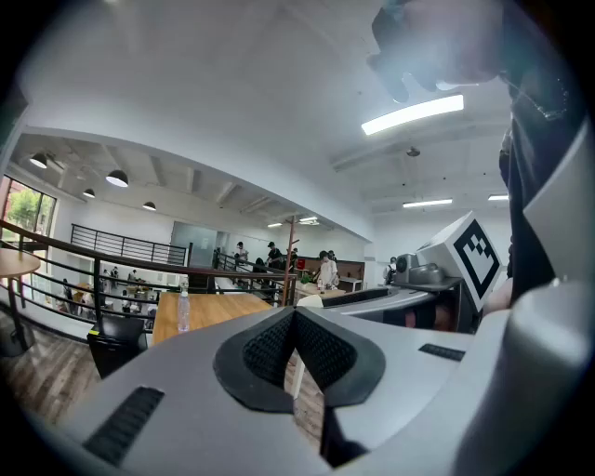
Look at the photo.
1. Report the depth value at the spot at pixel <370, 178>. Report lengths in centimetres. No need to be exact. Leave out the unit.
295
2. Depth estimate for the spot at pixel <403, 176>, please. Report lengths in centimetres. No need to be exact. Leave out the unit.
255
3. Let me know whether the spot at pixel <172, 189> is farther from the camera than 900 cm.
no
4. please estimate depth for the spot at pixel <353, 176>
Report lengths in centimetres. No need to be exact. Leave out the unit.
301
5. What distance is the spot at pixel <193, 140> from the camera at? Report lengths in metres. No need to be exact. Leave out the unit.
1.12
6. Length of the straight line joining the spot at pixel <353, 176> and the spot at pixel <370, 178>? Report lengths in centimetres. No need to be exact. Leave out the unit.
41
